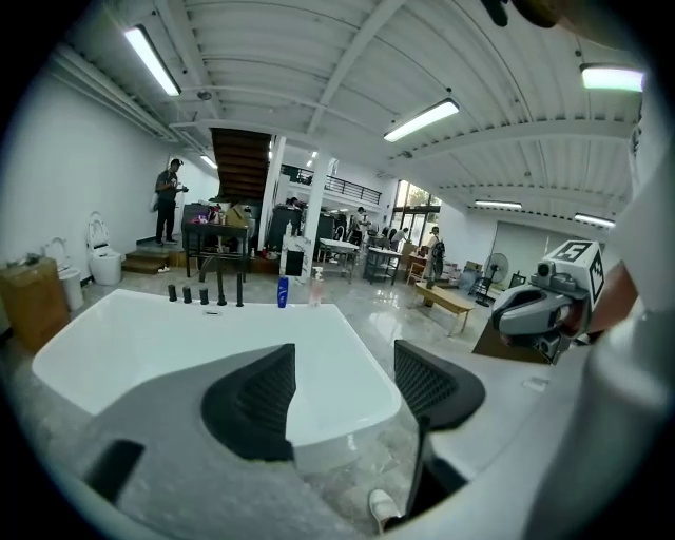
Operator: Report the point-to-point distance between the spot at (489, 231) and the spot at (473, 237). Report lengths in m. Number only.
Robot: 0.65
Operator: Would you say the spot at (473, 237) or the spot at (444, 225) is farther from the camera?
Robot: spot at (444, 225)
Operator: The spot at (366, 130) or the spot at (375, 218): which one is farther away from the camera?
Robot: spot at (375, 218)
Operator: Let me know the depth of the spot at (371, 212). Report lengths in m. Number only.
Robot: 5.86
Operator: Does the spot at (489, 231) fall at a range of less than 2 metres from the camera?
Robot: no
